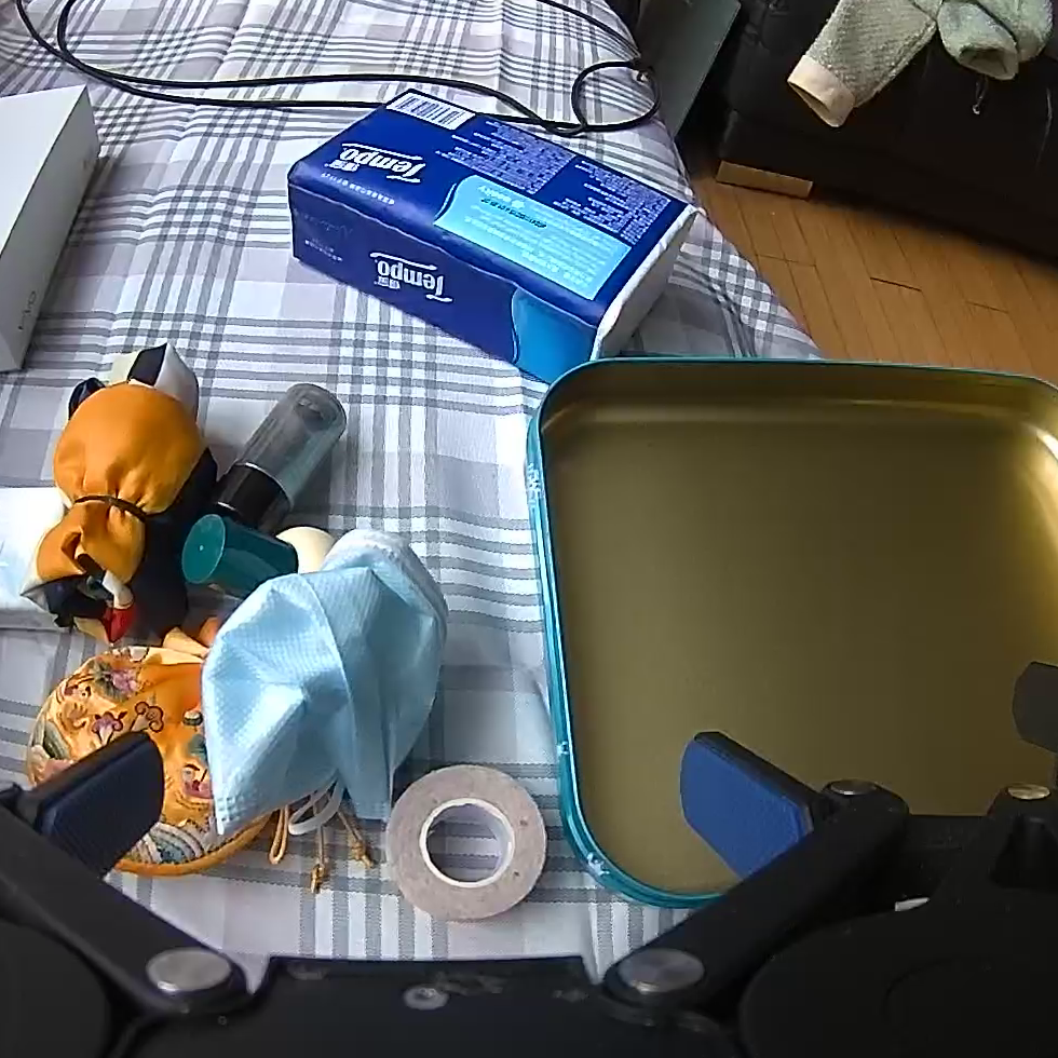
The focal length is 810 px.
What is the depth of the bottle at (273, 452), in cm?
30.6
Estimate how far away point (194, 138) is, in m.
0.42
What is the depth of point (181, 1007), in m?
0.05
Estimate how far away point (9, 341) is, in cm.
32.5
